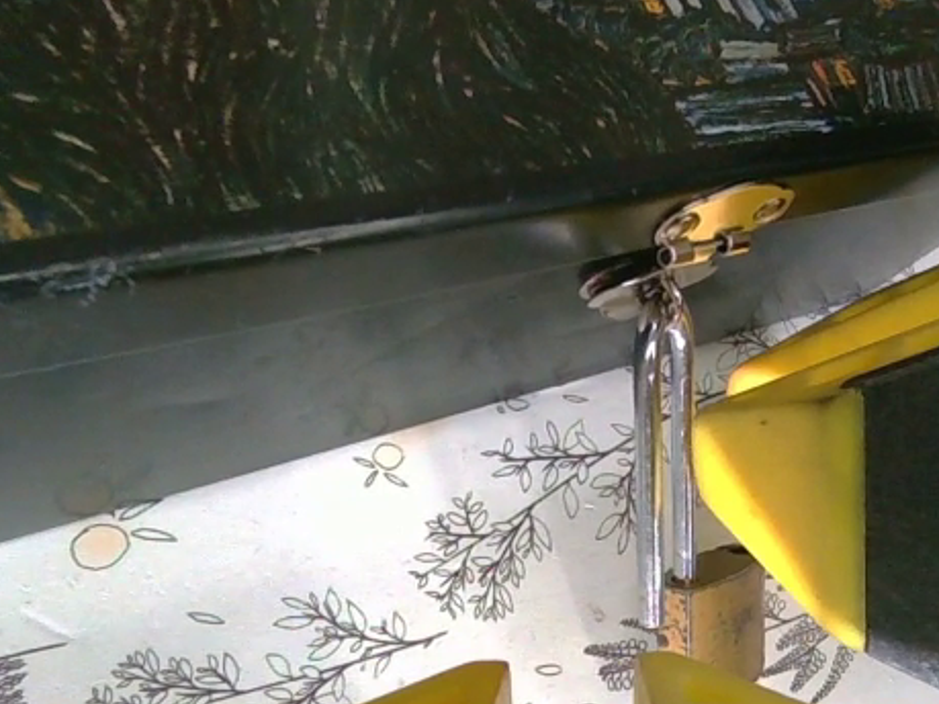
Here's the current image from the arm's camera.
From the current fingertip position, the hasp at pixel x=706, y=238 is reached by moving 18mm to the right, 44mm up and 40mm forward.
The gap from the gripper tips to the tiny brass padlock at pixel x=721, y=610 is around 61mm.
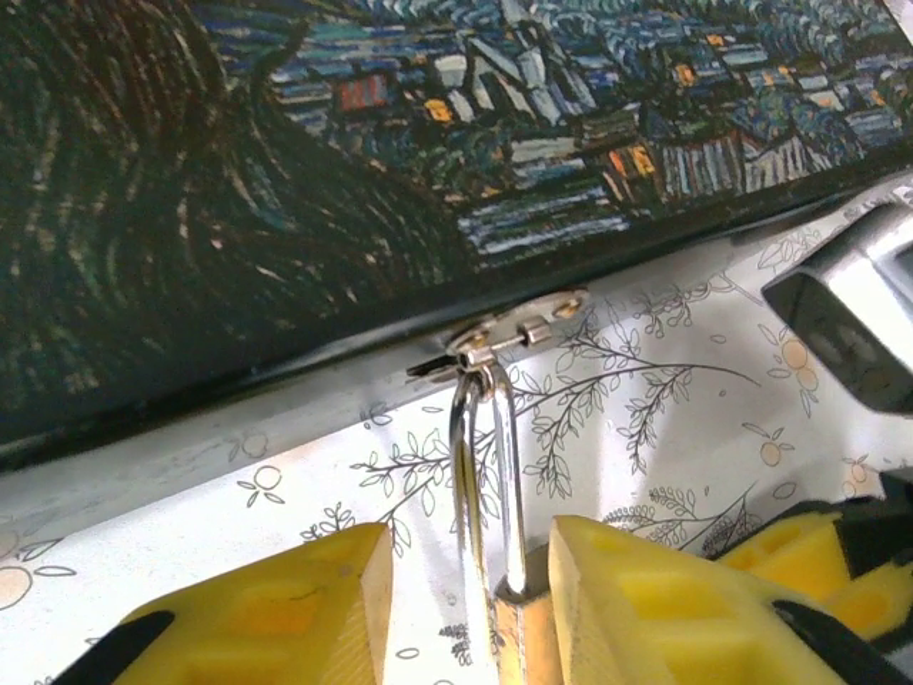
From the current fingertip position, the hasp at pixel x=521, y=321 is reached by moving 6mm to the right, 41mm up and 0mm forward.
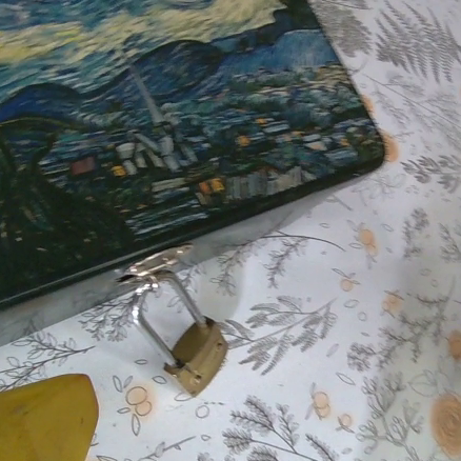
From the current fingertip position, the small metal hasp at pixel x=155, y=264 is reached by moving 46mm to the left, 7mm up and 46mm forward.
